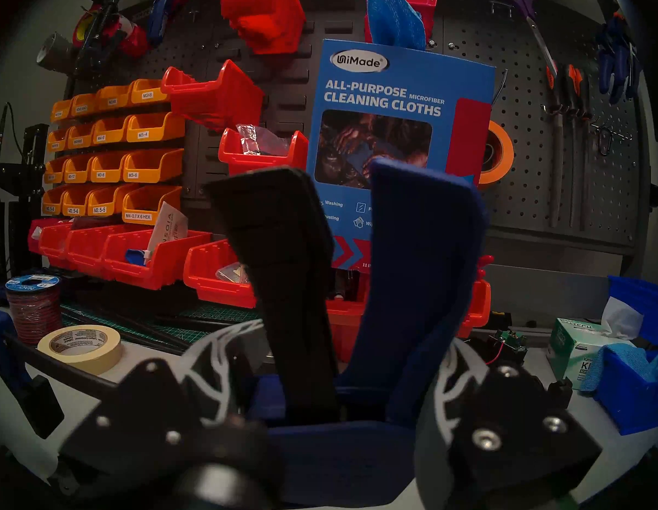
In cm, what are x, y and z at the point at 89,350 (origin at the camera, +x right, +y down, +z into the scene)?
(-34.3, 13.8, 32.2)

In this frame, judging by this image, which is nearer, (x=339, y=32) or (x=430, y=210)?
(x=430, y=210)

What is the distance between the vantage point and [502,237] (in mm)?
452

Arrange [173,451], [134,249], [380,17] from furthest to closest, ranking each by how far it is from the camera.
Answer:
[134,249], [380,17], [173,451]

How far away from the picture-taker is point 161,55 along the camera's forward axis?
1.605ft

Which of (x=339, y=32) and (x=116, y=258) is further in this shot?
(x=339, y=32)

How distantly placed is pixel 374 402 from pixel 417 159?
234 millimetres

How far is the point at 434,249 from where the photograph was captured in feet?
0.217

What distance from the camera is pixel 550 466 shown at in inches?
1.61

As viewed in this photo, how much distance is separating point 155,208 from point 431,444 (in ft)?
1.985

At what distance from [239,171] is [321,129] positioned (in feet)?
0.462

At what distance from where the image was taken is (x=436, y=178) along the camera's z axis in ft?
0.202

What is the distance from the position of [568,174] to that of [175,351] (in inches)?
27.77

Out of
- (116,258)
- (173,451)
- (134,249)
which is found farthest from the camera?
(134,249)

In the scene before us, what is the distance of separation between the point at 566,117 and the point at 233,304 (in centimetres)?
63.6

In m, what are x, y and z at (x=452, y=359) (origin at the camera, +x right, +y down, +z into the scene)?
(0.039, 0.034, 0.082)

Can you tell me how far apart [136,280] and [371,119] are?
0.386 meters

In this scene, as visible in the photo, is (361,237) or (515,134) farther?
(515,134)

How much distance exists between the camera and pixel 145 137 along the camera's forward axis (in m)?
0.433

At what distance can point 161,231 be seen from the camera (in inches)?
15.39

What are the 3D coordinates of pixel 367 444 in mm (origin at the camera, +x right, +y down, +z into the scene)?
(12, 62, 82)

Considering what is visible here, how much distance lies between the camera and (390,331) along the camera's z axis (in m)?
0.075

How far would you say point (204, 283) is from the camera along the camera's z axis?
339 millimetres
